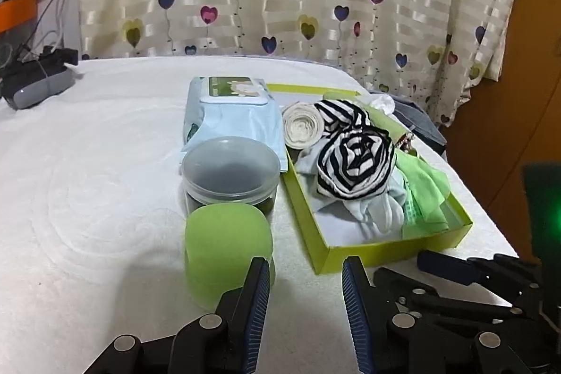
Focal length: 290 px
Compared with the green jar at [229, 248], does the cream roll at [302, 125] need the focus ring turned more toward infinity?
Yes.
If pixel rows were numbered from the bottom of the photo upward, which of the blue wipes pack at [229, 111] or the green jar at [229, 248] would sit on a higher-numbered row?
The blue wipes pack.
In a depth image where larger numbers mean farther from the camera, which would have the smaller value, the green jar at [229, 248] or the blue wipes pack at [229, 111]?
The green jar.
